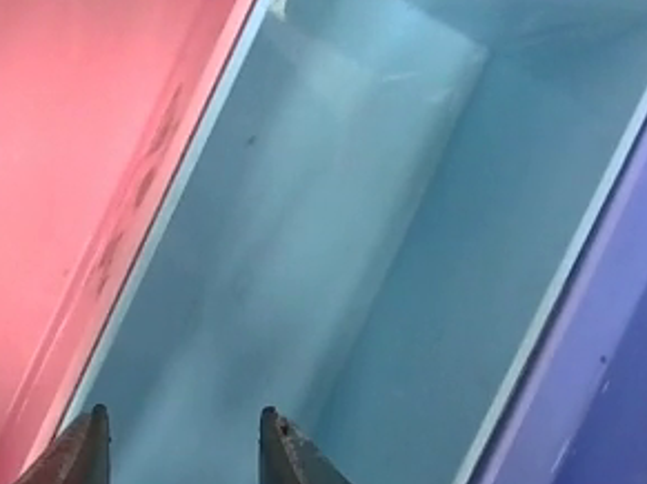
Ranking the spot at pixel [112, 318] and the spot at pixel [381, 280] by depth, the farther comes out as the spot at pixel [381, 280].
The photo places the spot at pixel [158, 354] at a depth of 215mm.
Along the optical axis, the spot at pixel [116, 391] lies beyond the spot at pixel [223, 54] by 67mm.
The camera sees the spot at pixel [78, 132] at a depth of 206mm.
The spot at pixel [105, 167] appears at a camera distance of 208mm.
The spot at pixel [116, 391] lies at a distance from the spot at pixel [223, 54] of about 102mm.
